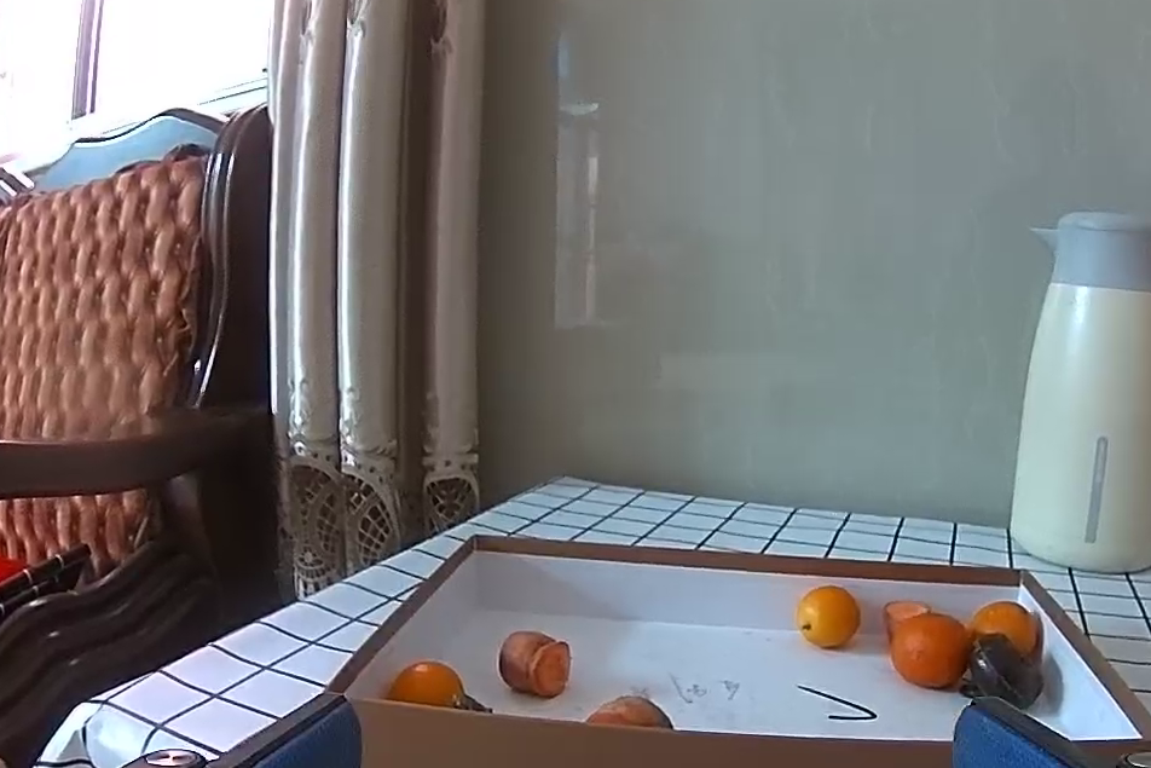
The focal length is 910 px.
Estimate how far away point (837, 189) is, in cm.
77.6
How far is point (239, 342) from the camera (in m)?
0.86
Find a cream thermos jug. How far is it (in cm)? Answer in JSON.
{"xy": [1108, 368], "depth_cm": 60.8}
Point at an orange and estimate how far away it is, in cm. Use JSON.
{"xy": [933, 646], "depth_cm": 44.2}
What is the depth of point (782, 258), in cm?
80.5
